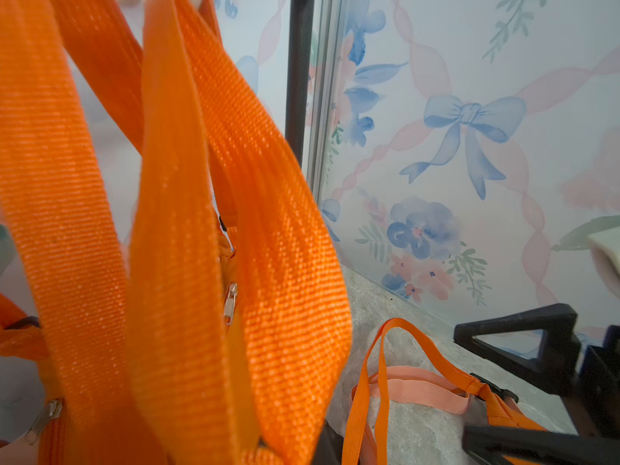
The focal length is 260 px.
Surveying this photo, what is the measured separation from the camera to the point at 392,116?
0.534 metres

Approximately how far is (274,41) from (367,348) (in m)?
0.552

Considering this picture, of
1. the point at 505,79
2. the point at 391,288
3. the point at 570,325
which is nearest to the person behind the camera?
the point at 570,325

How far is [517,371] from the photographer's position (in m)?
0.220

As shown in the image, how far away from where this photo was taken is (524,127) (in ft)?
1.383

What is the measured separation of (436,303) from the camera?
64.1cm

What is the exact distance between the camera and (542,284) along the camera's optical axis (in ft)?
1.606

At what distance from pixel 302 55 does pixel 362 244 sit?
0.560 m

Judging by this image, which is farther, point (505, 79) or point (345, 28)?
point (345, 28)

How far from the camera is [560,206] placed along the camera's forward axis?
1.418 ft

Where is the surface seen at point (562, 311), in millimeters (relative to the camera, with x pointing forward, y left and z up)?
(207, -189, -56)

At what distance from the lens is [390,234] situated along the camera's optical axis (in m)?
0.642

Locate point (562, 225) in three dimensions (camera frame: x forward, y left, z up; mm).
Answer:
(441, -399, 10)

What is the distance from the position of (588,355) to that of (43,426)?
1.300 ft

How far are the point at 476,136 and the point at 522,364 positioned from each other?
0.368 meters

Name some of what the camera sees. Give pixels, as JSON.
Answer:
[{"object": "orange strap", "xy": [281, 281]}]

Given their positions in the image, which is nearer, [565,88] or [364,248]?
[565,88]

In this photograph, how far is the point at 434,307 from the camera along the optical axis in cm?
64.7
